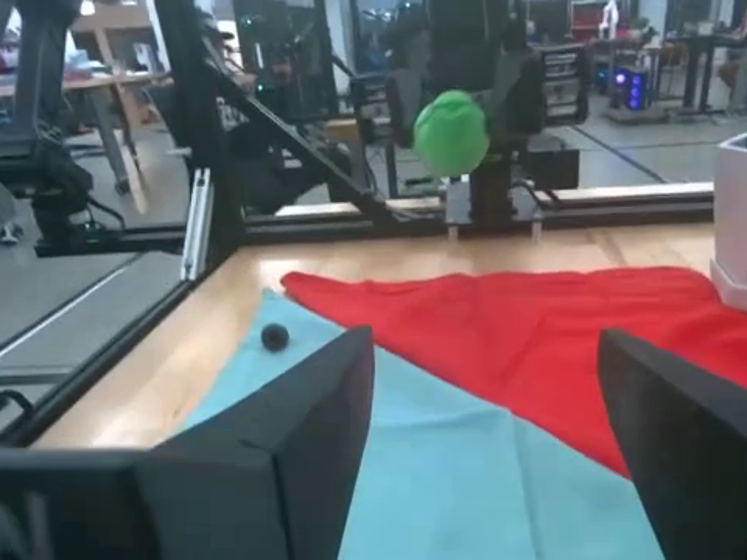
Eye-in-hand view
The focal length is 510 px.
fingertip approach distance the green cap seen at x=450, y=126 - 230 mm
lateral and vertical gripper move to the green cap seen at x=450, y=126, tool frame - left: 1 mm, up: 33 mm
